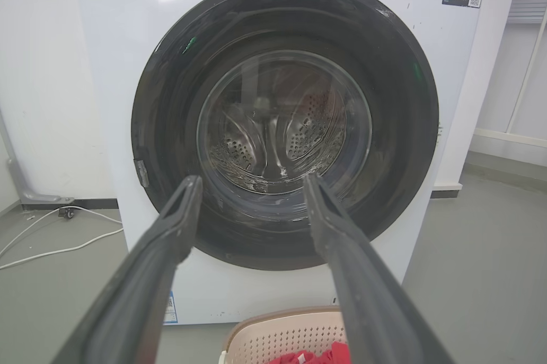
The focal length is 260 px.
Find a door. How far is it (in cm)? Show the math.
Pixel: (398, 115)
Edges: (131, 126), (438, 126)
Apparent span = 438 - 131 = 307 px
Real span: about 47.7 cm
Distance = focal length * real span / apparent span = 260 * 47.7 / 307 = 40.4 cm
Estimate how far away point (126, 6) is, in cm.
35.3
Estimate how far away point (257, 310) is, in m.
0.608
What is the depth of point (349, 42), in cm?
36.7
